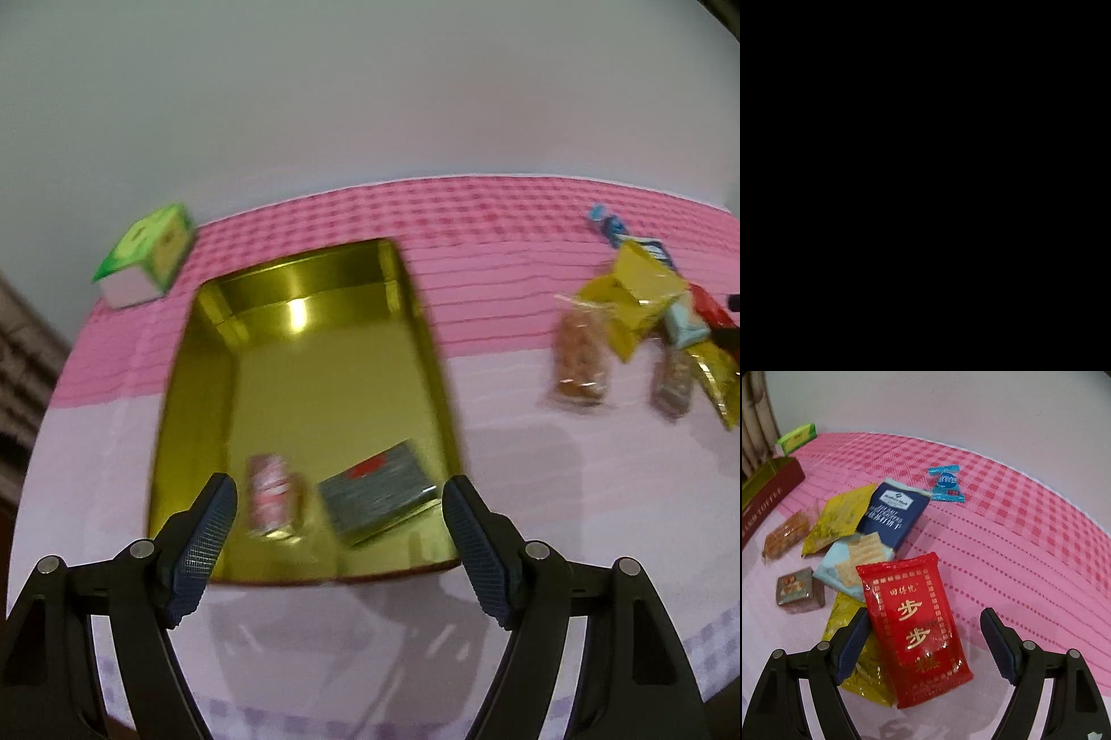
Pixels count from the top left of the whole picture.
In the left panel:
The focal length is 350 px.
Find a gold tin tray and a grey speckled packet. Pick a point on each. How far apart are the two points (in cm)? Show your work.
Gold tin tray: at (337, 353), depth ≈ 26.7 cm
Grey speckled packet: at (377, 495), depth ≈ 17.5 cm
Difference across the image ≈ 8.4 cm
Depth difference = 26.7 - 17.5 = 9.2 cm
Straight-line distance = √(difference across the image² + depth difference²) = √(8.4² + 9.2²) = 12.5 cm
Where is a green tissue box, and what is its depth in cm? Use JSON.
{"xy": [146, 257], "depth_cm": 33.9}
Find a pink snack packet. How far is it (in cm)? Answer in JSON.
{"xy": [271, 501], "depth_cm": 18.3}
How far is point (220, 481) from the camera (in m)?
0.100
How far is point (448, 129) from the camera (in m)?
0.345
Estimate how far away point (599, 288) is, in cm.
22.0
